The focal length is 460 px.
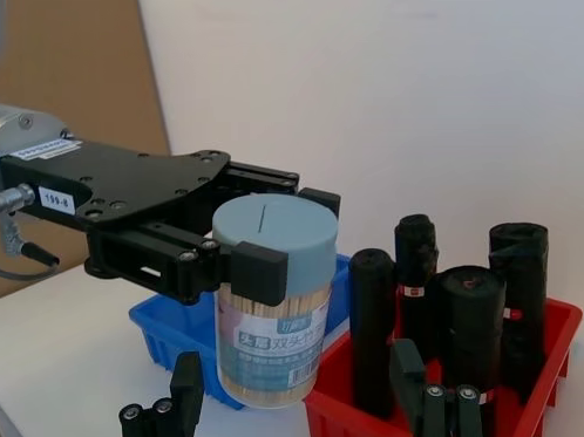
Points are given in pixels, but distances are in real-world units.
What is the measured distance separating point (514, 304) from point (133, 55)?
2.559ft

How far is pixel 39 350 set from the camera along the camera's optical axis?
23.75 inches

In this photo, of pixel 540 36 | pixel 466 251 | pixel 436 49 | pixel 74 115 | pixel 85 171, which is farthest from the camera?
pixel 74 115

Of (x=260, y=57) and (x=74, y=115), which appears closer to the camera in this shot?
(x=260, y=57)

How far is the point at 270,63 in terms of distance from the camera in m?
0.710

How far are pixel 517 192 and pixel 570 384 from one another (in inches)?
8.28

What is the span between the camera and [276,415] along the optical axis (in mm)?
452

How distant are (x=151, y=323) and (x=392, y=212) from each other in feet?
1.175

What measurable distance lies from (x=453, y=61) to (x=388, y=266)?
29.1 cm

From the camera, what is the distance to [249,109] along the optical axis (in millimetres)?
776

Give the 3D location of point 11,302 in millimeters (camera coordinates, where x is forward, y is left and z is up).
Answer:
(736, 455, -137)

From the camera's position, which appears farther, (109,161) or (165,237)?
(109,161)

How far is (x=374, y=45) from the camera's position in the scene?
0.591 m

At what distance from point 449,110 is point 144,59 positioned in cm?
60.7

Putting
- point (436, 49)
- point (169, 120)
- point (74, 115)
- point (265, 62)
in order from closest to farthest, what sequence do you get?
point (436, 49), point (265, 62), point (74, 115), point (169, 120)

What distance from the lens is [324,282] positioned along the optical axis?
0.174 meters

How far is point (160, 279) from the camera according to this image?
158mm

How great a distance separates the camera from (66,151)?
0.713ft

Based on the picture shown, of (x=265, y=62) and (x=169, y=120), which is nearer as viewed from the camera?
(x=265, y=62)

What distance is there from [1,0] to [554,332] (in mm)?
499

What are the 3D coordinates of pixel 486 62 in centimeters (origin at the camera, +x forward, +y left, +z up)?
(50.9, -21.4, 17.2)

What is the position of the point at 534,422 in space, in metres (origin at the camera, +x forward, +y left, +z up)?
(0.327, -0.171, -0.145)

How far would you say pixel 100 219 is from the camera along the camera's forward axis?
16.0cm
